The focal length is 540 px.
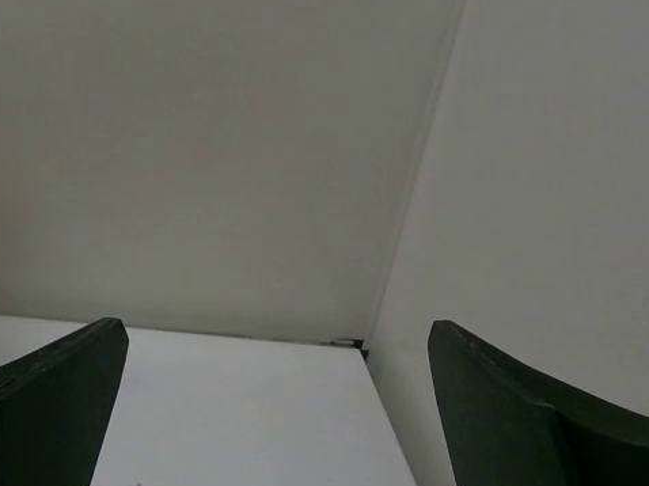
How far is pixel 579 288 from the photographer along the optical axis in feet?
1.423

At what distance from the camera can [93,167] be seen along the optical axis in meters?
0.688

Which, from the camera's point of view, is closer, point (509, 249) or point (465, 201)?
point (509, 249)

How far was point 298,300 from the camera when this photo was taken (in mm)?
821

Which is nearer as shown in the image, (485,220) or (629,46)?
(629,46)

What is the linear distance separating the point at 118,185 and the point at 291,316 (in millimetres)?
322

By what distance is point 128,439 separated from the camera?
543 millimetres

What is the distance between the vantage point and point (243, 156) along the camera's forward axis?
2.358 ft

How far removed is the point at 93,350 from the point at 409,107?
66.7 centimetres

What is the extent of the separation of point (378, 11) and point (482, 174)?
252 mm

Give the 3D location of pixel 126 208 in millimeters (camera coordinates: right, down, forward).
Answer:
(-271, -47, 717)

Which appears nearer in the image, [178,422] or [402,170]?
[178,422]

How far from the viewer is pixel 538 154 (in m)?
0.508

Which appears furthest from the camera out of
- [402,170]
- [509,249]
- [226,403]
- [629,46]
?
[402,170]

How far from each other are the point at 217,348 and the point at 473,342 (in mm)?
655

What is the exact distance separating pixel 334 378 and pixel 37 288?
442mm

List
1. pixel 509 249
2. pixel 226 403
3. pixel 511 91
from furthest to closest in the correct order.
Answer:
pixel 226 403, pixel 511 91, pixel 509 249

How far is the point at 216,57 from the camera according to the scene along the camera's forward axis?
664 mm

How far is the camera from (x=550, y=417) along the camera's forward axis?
82 millimetres

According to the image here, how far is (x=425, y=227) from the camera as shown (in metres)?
0.726

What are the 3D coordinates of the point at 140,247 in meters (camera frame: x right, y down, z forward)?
(-0.261, 0.007, 0.743)

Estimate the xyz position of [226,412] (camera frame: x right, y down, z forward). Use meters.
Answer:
(-0.117, 0.200, 0.617)

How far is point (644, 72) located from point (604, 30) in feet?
0.218
